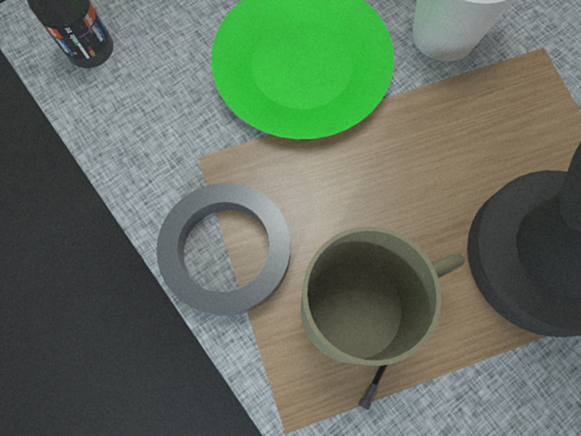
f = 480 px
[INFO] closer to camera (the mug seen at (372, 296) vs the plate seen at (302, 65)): The mug
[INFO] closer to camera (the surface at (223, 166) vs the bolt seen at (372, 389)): The bolt seen at (372, 389)
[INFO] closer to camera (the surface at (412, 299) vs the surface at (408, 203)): The surface at (412, 299)
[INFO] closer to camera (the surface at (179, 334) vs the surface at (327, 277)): The surface at (327, 277)
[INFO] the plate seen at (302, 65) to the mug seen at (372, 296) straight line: 0.230 m
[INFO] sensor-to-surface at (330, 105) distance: 0.452 m
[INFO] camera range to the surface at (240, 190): 0.410 m
